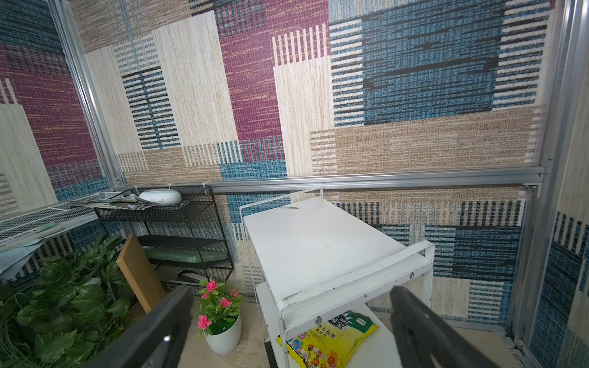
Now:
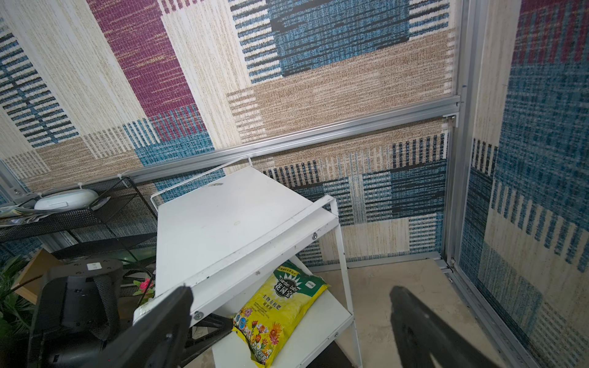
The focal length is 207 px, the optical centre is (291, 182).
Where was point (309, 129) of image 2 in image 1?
[379, 174]
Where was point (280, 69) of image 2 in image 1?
[363, 118]
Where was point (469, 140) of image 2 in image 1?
[552, 213]
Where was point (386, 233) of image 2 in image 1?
[443, 292]
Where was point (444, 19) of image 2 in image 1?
[531, 96]
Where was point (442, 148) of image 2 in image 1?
[517, 215]
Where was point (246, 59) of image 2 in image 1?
[334, 106]
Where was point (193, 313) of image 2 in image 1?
[315, 317]
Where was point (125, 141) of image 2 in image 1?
[214, 156]
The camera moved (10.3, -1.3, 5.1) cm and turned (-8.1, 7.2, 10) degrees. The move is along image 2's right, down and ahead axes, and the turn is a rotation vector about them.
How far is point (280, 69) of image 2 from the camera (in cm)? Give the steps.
Match in image 1: (363, 118)
Lens distortion: small, but non-square pixels can throw off triangulation
Depth ≈ 44.3 cm
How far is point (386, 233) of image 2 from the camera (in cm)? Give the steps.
Match in image 1: (443, 292)
Lens distortion: small, but non-square pixels can throw off triangulation
Depth ≈ 60.2 cm
